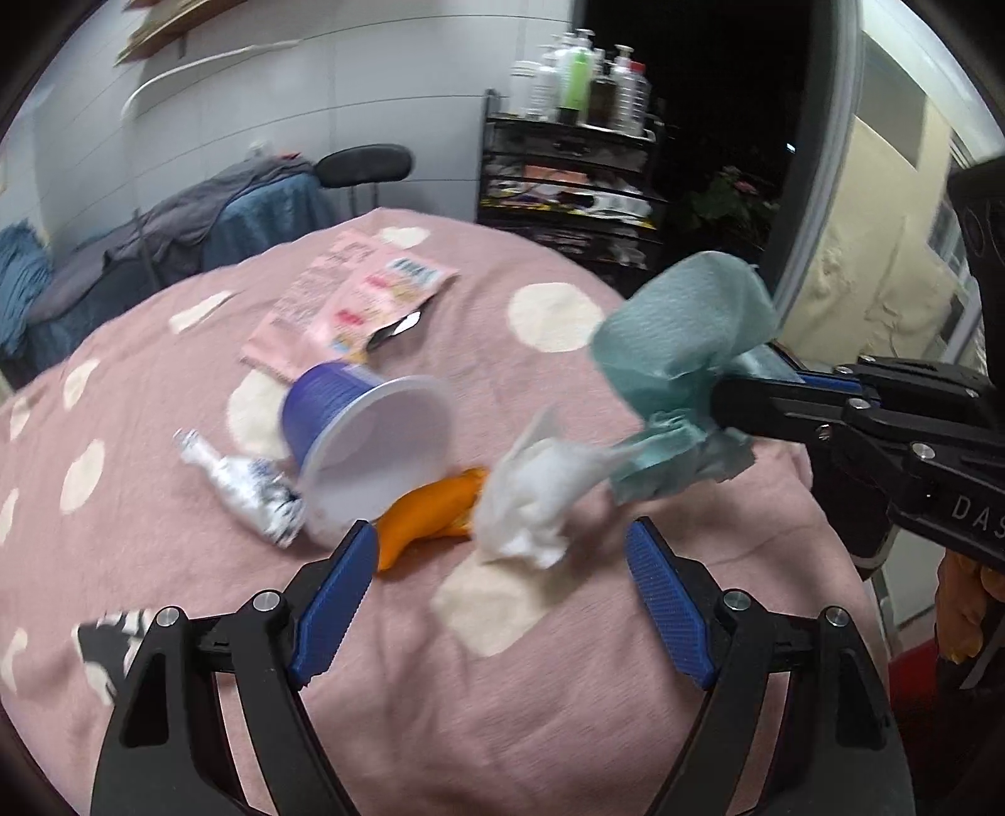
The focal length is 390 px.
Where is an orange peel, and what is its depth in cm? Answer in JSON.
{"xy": [434, 521], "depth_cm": 18.1}
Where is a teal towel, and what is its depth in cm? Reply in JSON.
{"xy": [684, 351], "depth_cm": 9.5}
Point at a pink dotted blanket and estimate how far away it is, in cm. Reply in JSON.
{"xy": [502, 677], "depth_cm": 10.7}
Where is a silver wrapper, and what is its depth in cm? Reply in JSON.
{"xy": [245, 490], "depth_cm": 14.3}
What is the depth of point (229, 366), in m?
0.216
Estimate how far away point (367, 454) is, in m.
0.210
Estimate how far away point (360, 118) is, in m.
0.885
